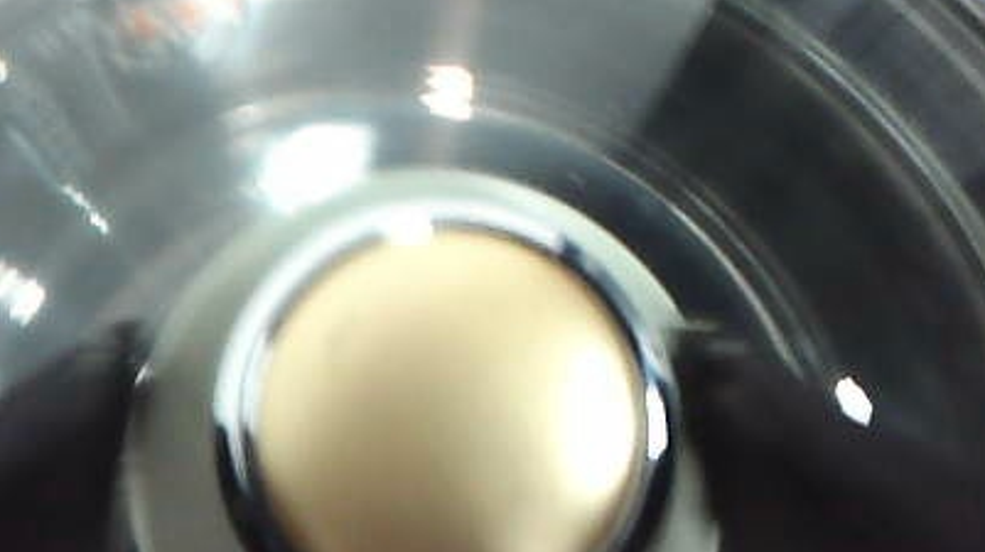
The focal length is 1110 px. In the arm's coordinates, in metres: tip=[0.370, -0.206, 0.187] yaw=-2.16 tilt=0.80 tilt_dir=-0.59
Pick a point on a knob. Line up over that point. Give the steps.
Knob: at (453, 430)
Going straight down, the gripper lands at: (408, 354)
Error right in the picture ~ 0.005 m
Error up in the picture ~ -0.012 m
Picture right, in the arm's axes = (cos(yaw), sin(yaw)) = (cos(-2.16), sin(-2.16)) = (-0.556, -0.831)
Picture up, in the arm's axes = (-sin(yaw), cos(yaw)) = (0.831, -0.556)
Move = error right * picture right + error up * picture up = 0.005 * (-0.556, -0.831) + (-0.012) * (0.831, -0.556) = (-0.013, 0.003) m
New position = tip + move = (0.370, -0.206) + (-0.013, 0.003) = (0.357, -0.203) m
Distance to move = sqrt((-0.013)**2 + 0.003**2) = 0.013 m
Lined up already (within 0.02 m)? 0.013 < 0.02, so yes
